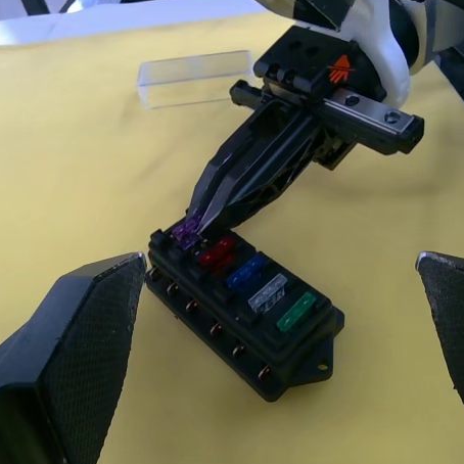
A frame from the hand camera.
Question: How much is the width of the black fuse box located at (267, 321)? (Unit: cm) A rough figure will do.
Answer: roughly 5 centimetres

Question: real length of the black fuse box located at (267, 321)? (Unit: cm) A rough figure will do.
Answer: roughly 10 centimetres

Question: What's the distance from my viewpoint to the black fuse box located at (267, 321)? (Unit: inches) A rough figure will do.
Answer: roughly 6 inches

